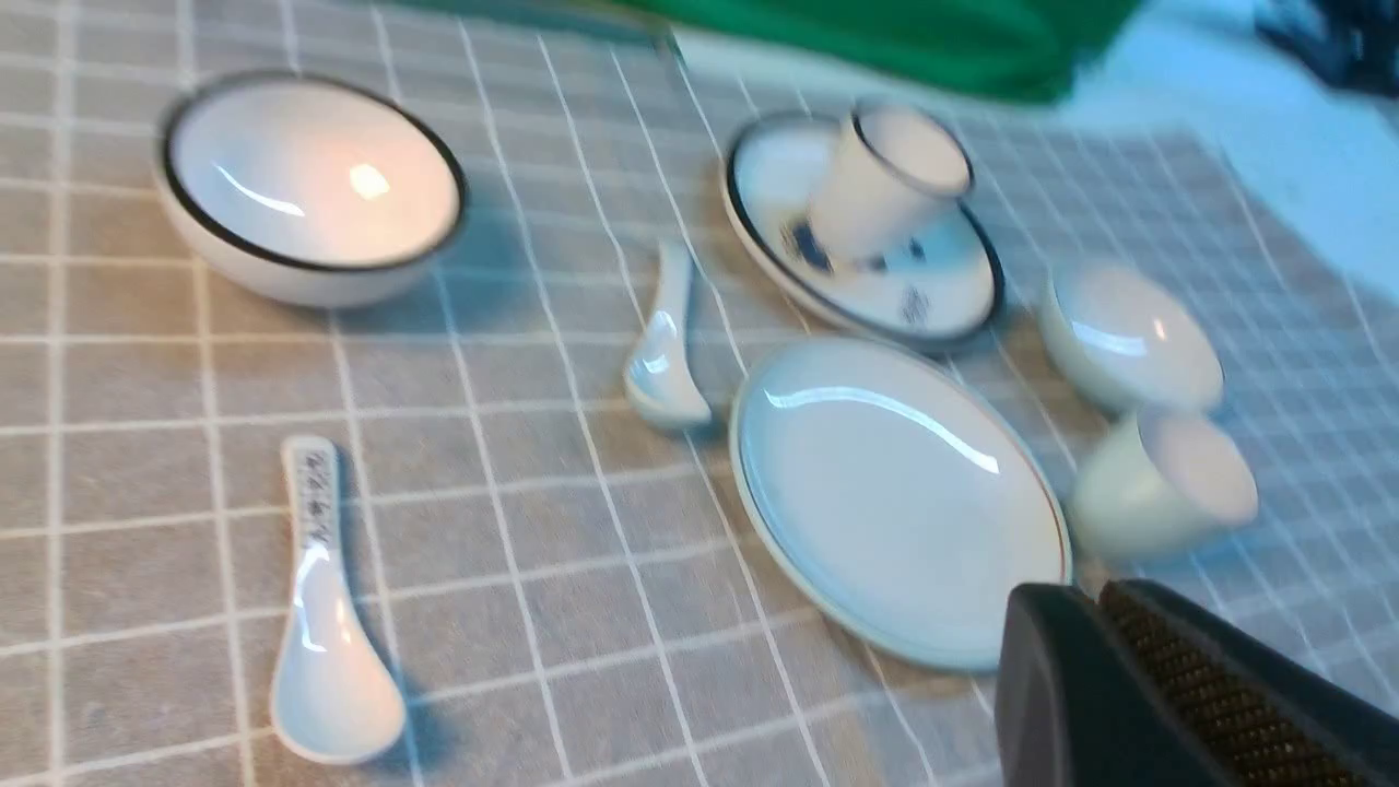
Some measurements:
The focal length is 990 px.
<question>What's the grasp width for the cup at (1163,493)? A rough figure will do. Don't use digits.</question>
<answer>Nine centimetres.</answer>
